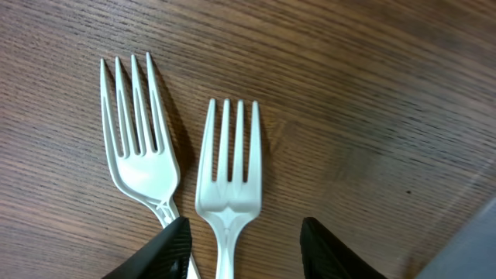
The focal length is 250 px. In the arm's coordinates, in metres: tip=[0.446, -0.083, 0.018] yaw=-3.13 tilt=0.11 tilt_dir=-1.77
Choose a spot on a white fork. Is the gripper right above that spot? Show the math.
White fork: at (228, 201)
Where the gripper would land: (245, 199)
Gap right in the picture ~ -0.008 m
Gap up in the picture ~ -0.001 m
Picture right, in the arm's axes = (cos(yaw), sin(yaw)) = (cos(-3.13), sin(-3.13)) = (-1.000, -0.012)
Picture up, in the arm's axes = (-sin(yaw), cos(yaw)) = (0.012, -1.000)
Move = gap right * picture right + gap up * picture up = -0.008 * (-1.000, -0.012) + (-0.001) * (0.012, -1.000) = (0.008, 0.001) m
Target = tip + move = (0.446, -0.083) + (0.008, 0.001) = (0.454, -0.082) m
Length of the move = sqrt(0.008**2 + 0.001**2) = 0.008 m
Lined up (within 0.02 m)? 0.008 < 0.02, so yes
